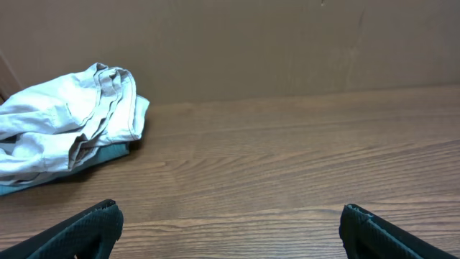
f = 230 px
Tell me if the cloth at (109,152) is further right than the fingers. Answer in JSON. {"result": false}
Project the fingertip-to-cloth at (109,152) vector onto the approach axis: how long is it? Give it in centimeters. Answer in JSON. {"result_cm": 26.2}
